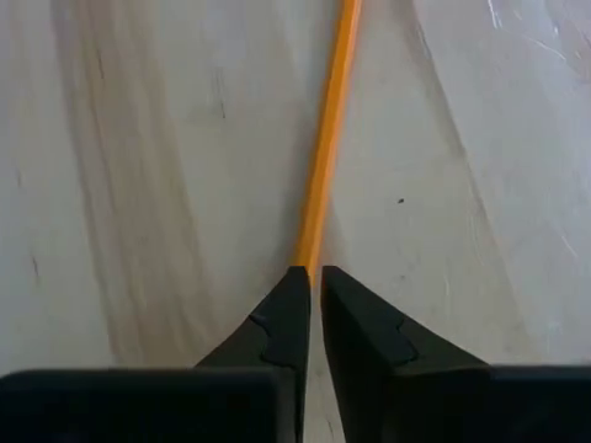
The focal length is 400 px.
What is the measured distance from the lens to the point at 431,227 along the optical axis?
0.123 meters

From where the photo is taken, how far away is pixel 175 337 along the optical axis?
112 millimetres

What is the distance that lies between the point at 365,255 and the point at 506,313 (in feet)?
0.148

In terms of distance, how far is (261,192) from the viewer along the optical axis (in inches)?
4.73

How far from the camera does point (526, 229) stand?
0.406ft

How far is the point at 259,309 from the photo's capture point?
0.255 ft

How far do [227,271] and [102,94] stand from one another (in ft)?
0.223

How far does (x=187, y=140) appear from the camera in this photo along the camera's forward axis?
0.398 ft

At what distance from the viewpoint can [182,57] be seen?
0.412ft

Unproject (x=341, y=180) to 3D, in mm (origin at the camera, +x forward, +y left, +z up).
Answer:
(124, -14, 13)

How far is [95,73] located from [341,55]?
0.255 feet

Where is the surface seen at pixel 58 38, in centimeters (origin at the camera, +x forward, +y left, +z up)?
(12.4, 7.6, 5.8)

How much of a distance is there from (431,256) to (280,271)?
0.046 metres

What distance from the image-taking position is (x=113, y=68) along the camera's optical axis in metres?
0.124

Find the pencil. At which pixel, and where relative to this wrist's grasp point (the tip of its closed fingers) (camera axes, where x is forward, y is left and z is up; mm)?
[325, 137], offset (13, -2, 44)
